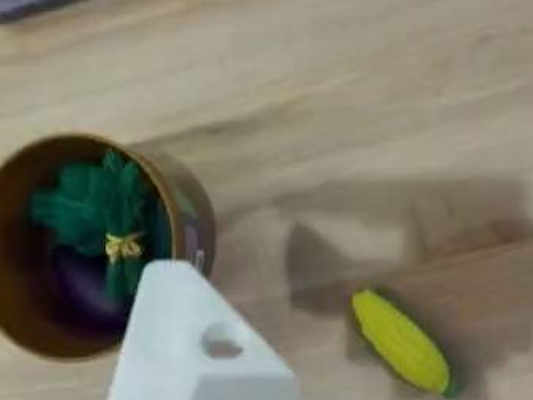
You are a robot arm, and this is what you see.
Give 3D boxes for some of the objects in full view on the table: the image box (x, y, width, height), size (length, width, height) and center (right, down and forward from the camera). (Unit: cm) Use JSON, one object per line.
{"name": "yellow toy corn", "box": [352, 288, 107, 109], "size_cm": [9.3, 3.2, 3.0], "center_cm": [9.4, 10.0, 39.5]}

